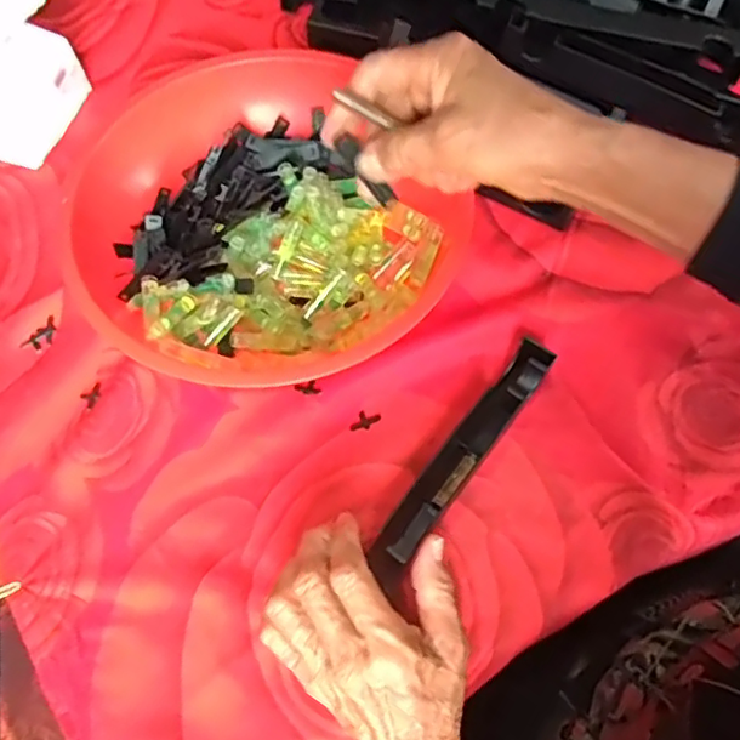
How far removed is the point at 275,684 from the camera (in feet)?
1.235

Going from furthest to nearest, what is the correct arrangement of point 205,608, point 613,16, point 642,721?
point 613,16 > point 205,608 > point 642,721

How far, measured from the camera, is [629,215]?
0.355 meters

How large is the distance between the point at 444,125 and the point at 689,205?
4.96 inches

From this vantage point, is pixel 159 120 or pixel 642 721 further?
pixel 159 120

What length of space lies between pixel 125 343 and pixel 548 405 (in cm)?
26.4

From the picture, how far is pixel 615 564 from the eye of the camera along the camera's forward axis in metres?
0.402

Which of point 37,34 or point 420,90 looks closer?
point 420,90

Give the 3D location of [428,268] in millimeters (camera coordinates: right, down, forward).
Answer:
(37, -63, 439)

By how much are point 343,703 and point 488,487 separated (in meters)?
0.159

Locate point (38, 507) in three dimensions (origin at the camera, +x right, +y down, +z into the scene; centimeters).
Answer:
(-20.7, 8.7, 42.5)

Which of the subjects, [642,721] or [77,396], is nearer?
[642,721]

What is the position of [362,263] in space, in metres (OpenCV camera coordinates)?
(-0.005, -0.070, 0.469)

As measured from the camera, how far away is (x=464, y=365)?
0.461 m

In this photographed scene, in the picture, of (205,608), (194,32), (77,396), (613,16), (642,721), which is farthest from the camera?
(194,32)

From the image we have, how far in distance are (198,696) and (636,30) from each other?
20.94 inches

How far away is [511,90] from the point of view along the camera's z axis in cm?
33.0

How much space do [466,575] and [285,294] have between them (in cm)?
21.9

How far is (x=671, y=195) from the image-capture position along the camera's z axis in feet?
1.115

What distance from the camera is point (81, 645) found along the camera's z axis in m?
0.391

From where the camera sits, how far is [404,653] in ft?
1.019

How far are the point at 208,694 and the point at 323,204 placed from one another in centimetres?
31.7

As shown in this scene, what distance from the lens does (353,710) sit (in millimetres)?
327
